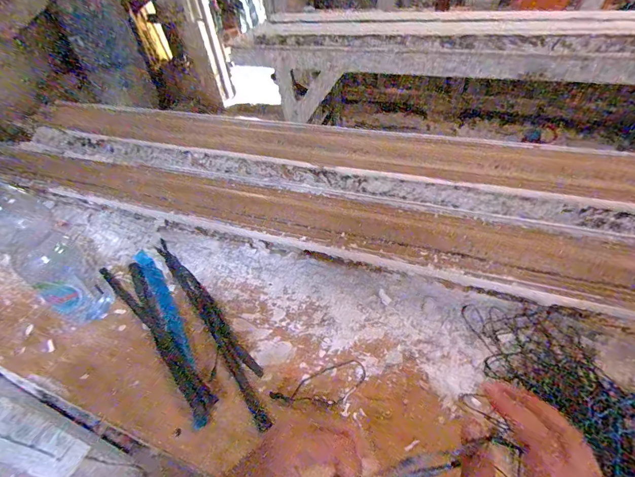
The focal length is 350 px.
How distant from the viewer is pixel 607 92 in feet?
3.681

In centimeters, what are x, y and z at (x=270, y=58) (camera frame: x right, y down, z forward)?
(-20.1, -77.2, 147.9)

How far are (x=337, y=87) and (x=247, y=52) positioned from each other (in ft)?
1.510

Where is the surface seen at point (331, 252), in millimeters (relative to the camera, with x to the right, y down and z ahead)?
(20, 20, 477)

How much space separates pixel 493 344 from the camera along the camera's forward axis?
0.398 metres

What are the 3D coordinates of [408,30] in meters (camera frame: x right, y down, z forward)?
(0.324, -0.744, 1.238)

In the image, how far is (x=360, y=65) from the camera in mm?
1385

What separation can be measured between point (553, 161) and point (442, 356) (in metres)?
0.387

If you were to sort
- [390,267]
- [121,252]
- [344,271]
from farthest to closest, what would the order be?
1. [121,252]
2. [344,271]
3. [390,267]

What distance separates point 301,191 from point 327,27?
116.8cm

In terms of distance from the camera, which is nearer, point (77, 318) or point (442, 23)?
point (77, 318)

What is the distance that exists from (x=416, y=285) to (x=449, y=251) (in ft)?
0.204

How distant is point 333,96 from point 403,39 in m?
0.353

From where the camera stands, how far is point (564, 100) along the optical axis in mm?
1190

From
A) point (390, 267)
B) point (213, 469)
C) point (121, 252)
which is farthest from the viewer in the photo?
point (121, 252)

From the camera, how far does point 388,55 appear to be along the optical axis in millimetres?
1329

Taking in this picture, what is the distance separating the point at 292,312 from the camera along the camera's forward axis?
1.512 ft

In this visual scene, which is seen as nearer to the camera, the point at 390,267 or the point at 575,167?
the point at 390,267

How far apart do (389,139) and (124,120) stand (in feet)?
2.509

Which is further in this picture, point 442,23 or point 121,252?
point 442,23

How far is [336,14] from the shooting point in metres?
1.623

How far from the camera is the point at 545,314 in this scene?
410 mm

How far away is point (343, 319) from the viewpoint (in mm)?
443
